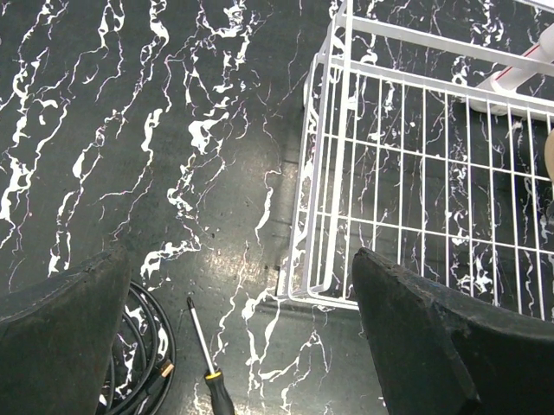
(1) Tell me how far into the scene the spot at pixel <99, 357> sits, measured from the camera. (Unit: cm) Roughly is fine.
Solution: Looks like 12 cm.
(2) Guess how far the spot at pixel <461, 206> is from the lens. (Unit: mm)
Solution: That's 458 mm.
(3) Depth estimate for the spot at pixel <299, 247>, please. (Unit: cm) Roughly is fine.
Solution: About 40 cm.
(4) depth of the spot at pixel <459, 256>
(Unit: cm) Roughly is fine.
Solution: About 44 cm from the camera.
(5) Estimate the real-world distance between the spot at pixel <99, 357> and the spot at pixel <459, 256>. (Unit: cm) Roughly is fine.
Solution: My estimate is 42 cm.
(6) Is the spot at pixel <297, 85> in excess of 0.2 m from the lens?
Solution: yes
